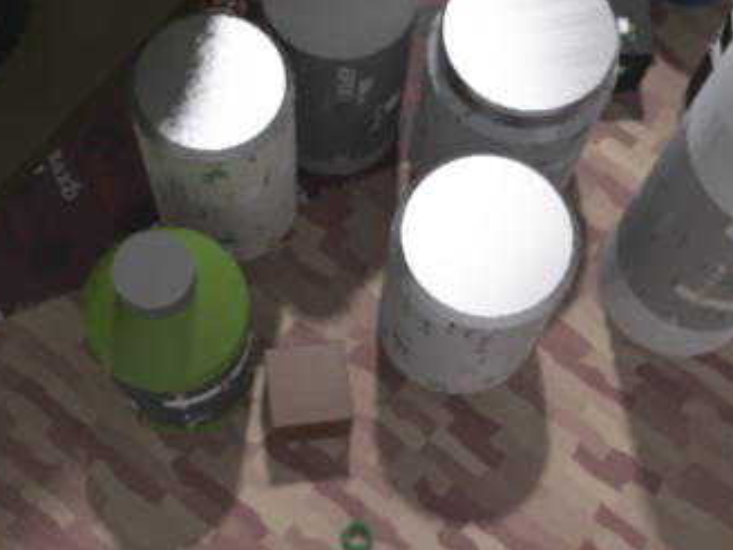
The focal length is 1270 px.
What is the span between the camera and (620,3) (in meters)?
0.62

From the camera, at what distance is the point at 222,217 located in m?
0.54

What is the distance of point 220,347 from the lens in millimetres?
489

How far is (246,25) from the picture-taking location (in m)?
0.51

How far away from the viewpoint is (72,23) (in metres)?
0.62

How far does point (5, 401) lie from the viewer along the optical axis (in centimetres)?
57.6

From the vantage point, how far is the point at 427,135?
22.36 inches
